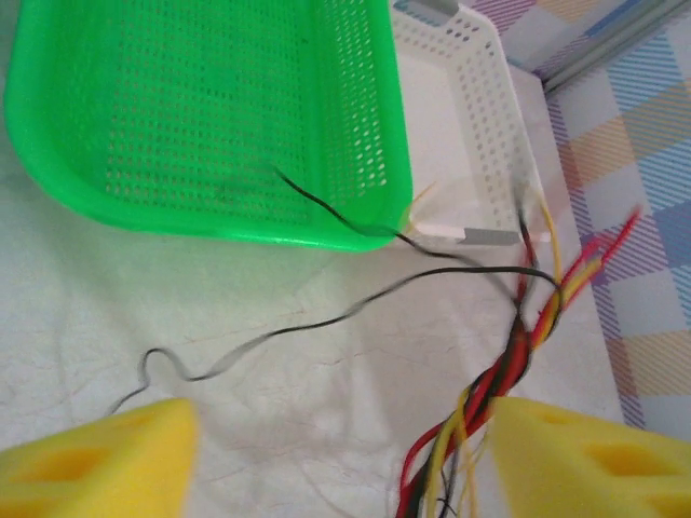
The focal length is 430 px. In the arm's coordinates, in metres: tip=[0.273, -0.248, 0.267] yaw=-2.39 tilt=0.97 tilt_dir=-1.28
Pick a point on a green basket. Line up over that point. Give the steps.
Green basket: at (157, 112)
Going straight down, the gripper lands at: (145, 426)
Gap right in the image ≈ -0.029 m, ignoring height (the point only appears right of the landing spot because of the viewpoint)
Gap up in the image ≈ 0.241 m
Image right, in the arm's axes = (cos(yaw), sin(yaw)) = (cos(-2.39), sin(-2.39)) = (-0.731, -0.683)
Image up, in the arm's axes = (-sin(yaw), cos(yaw)) = (0.683, -0.731)
Move = gap right × image right + gap up × image up = -0.029 × (-0.731, -0.683) + 0.241 × (0.683, -0.731) = (0.186, -0.156) m
Goal = tip + move = (0.273, -0.248) + (0.186, -0.156) = (0.459, -0.404) m
Distance to move = √(0.186² + (-0.156)²) = 0.243 m
Already lined up (within 0.02 m)? 0.243 ≥ 0.02, so no
